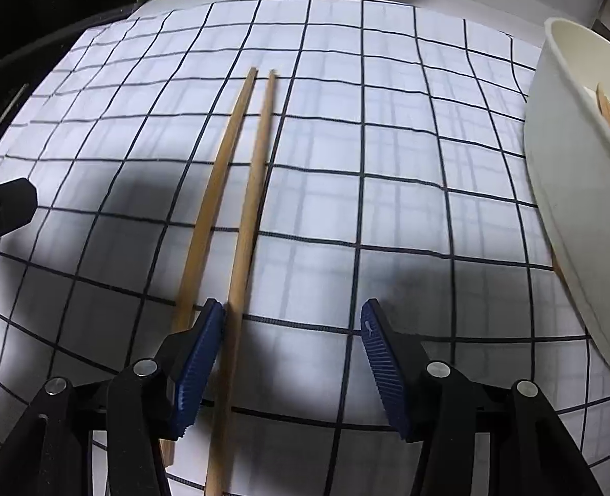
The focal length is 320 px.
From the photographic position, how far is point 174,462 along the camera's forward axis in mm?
102

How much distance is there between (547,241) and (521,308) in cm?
4.9

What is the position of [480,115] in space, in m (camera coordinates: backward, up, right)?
(-0.182, 0.090, 0.124)

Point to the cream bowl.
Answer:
[597, 245]

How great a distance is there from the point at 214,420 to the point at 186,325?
0.042 meters

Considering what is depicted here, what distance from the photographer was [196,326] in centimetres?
9.9

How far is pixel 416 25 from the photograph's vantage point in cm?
21.3

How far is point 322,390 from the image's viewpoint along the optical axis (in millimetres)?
118

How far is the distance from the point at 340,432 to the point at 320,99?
0.600 feet

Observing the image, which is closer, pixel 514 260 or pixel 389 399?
pixel 389 399

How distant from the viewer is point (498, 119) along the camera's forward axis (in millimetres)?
181

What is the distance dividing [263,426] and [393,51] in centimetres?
26.0

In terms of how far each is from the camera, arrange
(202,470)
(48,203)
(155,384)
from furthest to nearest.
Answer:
(48,203) → (202,470) → (155,384)

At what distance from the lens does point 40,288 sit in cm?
13.3

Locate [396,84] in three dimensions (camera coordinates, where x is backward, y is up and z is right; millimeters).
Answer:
(-191, 113, 65)

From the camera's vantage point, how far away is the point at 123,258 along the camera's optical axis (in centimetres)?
14.1

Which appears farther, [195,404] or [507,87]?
[507,87]

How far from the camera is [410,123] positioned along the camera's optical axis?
0.176m
